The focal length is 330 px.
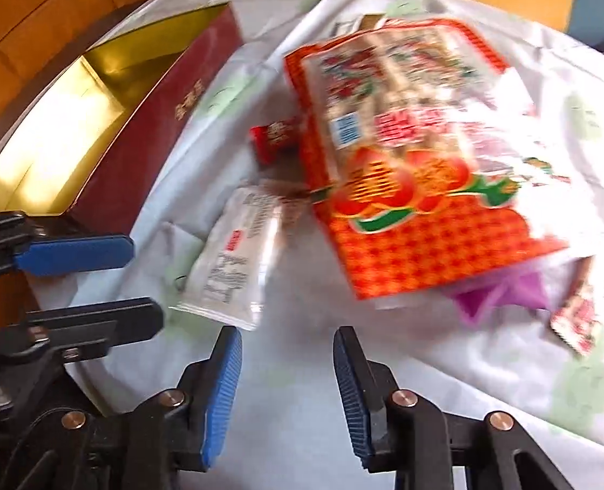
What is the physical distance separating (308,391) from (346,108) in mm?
145

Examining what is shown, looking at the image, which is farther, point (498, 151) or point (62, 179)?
point (62, 179)

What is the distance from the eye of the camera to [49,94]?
1.055 ft

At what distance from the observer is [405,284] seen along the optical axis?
0.411 feet

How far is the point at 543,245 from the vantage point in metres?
0.113

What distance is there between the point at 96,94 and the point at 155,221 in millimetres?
323

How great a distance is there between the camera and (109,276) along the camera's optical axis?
20.4cm

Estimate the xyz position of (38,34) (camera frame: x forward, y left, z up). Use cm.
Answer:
(58.0, 75.1, 61.7)

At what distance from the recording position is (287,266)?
7.04 inches

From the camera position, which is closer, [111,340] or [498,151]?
[111,340]

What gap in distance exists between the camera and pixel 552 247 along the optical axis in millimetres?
112

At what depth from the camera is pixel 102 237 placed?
0.135 metres

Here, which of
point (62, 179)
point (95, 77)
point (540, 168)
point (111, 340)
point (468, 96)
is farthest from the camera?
point (95, 77)

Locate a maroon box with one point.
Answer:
[154,139]

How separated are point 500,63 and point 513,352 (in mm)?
171

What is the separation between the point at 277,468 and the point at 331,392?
4.7 centimetres

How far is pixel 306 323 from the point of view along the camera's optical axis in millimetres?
163

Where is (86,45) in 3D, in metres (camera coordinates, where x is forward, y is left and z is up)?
(0.552, 0.499, 0.474)
